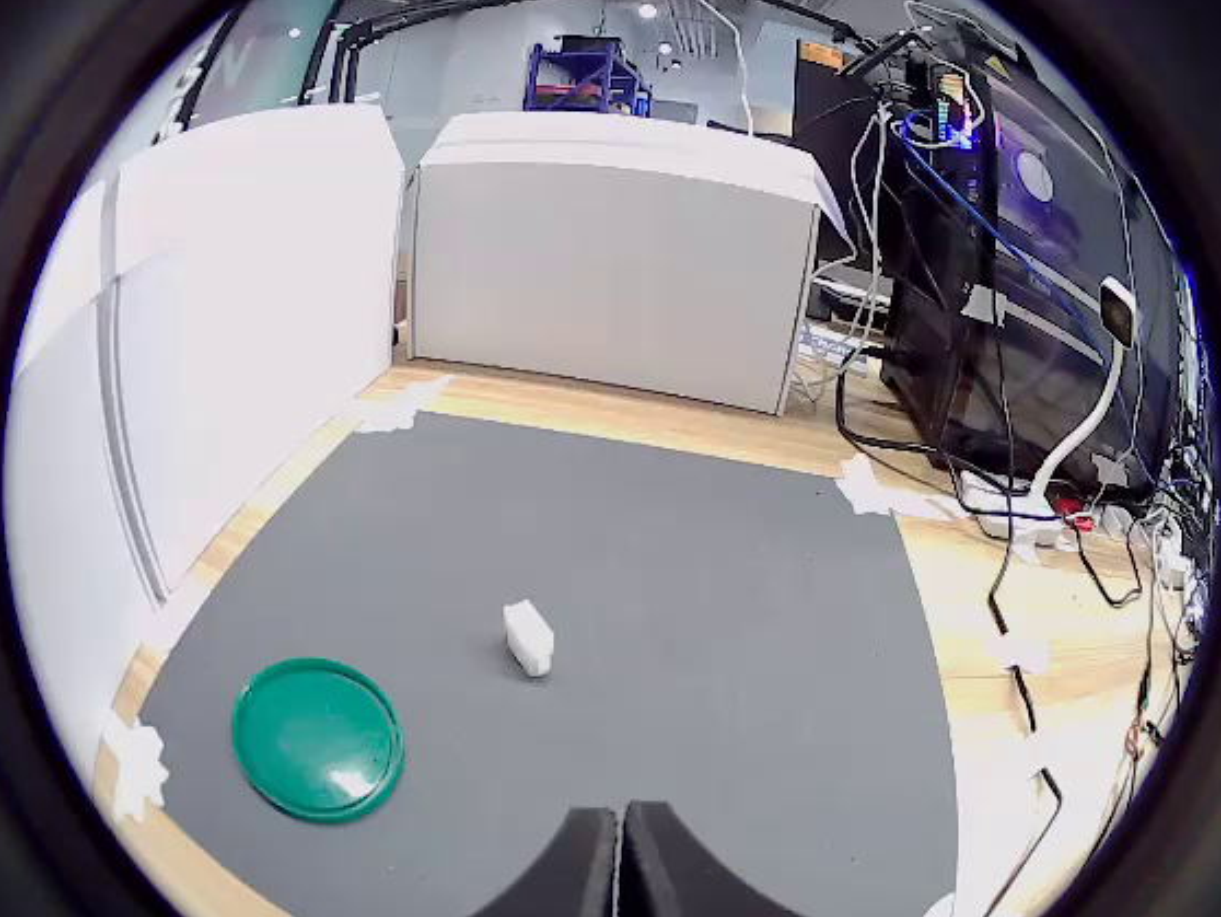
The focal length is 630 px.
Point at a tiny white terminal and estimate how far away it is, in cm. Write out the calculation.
Location: (530, 637)
Endpoints: (506, 604), (550, 670)
Apparent size = sqrt((550 - 506)**2 + (670 - 604)**2) = 79 px
Real size ~ 3.4 cm
Distance from the camera = focal length * real size / apparent size = 630 * 3.4 / 79 = 27.1 cm
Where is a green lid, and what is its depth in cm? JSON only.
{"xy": [318, 740], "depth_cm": 20.1}
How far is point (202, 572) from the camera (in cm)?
27.3
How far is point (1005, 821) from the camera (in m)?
0.166
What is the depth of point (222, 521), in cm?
30.9
